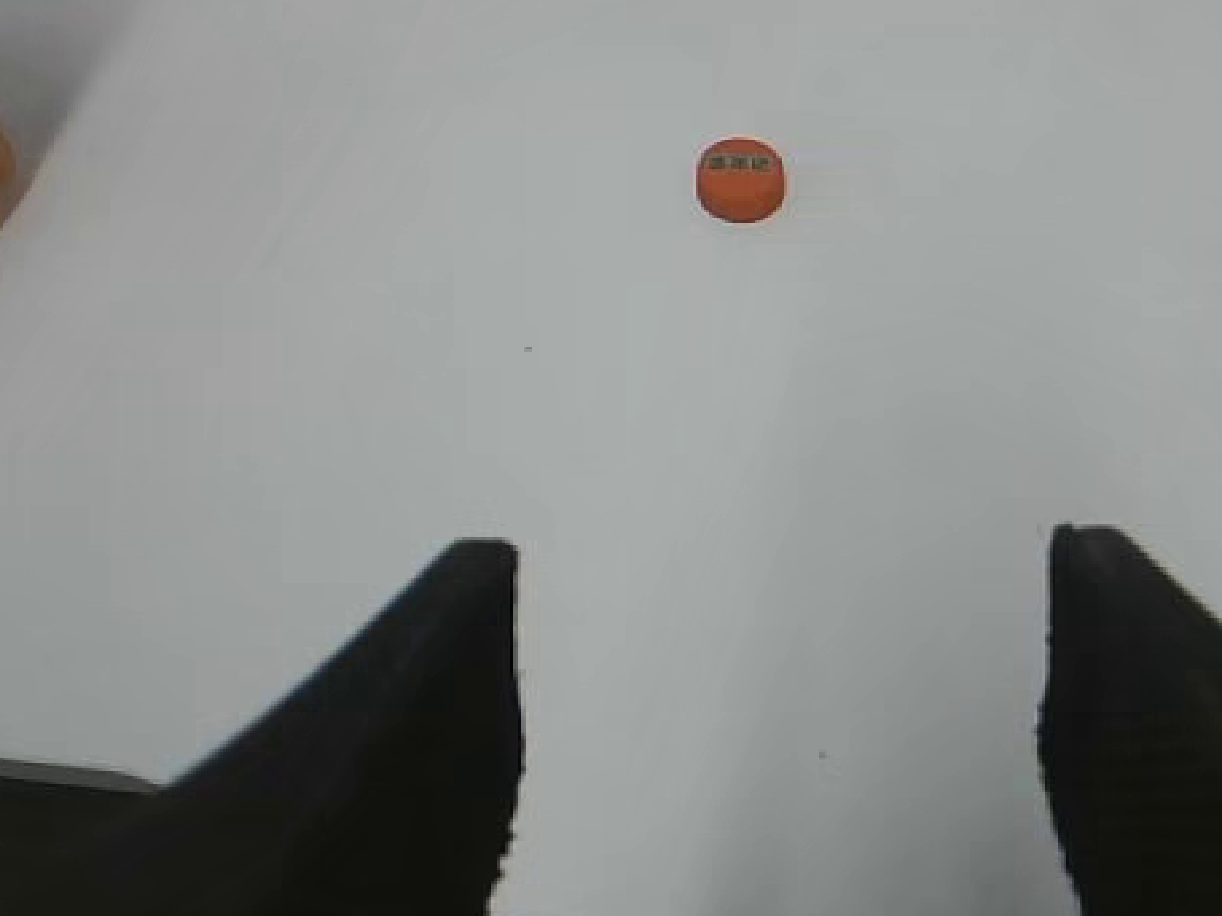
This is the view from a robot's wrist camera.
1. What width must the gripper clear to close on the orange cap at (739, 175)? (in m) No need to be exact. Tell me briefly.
Best guess: 0.03 meters.
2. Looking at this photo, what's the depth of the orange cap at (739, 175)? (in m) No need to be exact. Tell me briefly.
It's 0.43 meters away.
